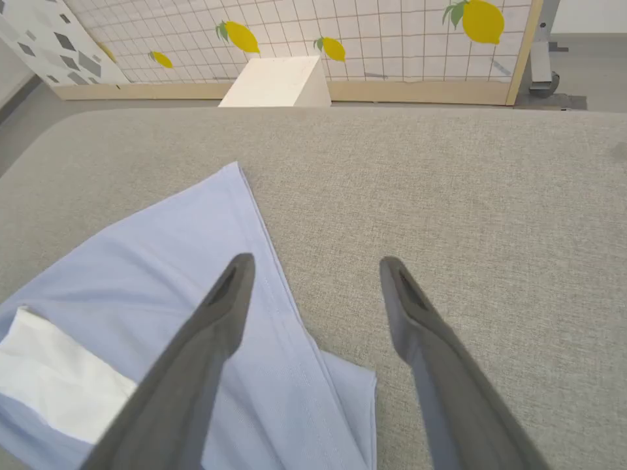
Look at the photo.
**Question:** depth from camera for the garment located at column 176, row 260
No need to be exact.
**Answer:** about 30 cm

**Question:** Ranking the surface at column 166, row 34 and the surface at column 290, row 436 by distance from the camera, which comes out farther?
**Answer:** the surface at column 166, row 34

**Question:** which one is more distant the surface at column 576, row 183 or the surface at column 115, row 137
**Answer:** the surface at column 115, row 137

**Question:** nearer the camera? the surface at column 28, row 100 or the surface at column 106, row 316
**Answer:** the surface at column 106, row 316

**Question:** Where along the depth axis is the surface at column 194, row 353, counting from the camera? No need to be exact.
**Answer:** about 7 cm

